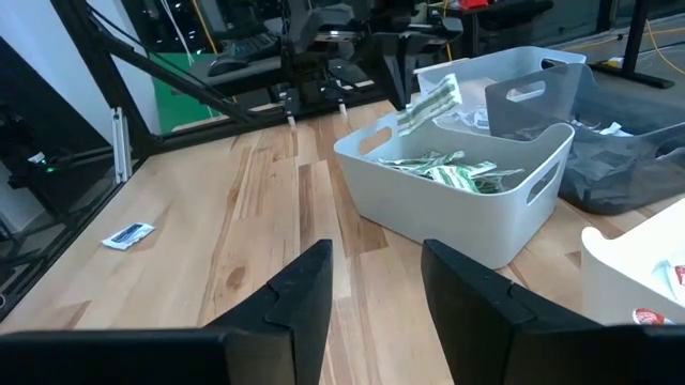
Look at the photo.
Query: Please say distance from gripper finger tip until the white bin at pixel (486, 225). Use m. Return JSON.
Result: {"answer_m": 0.179}
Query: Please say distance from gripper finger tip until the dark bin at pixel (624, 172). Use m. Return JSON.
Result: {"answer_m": 0.314}
